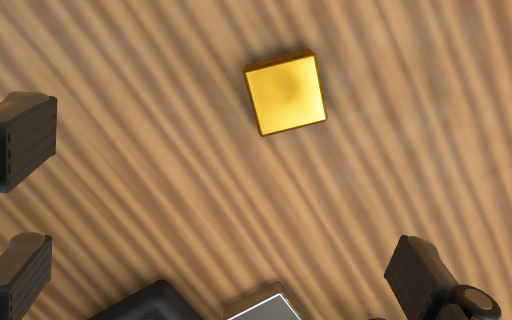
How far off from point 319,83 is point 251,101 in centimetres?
4.3

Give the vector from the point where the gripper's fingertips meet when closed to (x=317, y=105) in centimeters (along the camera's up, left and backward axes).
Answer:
(5.9, -4.8, -10.2)

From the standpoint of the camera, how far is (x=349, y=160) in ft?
0.952

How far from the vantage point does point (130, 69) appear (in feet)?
0.846

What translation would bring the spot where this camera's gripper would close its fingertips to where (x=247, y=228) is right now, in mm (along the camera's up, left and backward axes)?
(-28, -2, -158)

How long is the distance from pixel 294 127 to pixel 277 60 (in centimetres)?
4.4

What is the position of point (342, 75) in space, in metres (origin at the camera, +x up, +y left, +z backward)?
(0.056, -0.057, -0.265)

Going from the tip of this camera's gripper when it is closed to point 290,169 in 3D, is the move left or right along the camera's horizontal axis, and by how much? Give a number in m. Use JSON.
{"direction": "right", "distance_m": 0.034}

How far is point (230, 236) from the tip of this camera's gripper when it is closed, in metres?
0.165

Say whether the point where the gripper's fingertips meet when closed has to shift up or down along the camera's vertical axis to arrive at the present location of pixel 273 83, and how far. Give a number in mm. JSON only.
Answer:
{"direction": "up", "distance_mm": 72}

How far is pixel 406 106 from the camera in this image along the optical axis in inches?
10.84

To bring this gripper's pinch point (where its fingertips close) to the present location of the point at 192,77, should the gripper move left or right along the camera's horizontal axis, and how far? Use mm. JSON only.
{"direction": "left", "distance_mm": 32}

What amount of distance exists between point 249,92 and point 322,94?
0.150ft

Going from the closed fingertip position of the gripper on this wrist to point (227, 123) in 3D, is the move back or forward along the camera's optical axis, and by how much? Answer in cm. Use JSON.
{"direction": "forward", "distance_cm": 12.3}

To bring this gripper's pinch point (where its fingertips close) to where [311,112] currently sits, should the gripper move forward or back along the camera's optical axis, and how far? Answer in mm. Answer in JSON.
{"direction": "forward", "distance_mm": 104}

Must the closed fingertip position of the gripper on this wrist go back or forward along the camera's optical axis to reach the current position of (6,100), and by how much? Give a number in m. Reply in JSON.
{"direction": "back", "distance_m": 0.035}

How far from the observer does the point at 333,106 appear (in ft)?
0.896

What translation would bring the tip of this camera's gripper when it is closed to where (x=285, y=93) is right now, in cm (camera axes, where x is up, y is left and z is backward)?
(6.6, -2.7, -9.8)

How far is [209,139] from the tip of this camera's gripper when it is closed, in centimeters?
13.5

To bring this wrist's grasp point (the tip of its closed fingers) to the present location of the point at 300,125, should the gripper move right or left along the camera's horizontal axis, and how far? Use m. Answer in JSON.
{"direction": "right", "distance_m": 0.038}
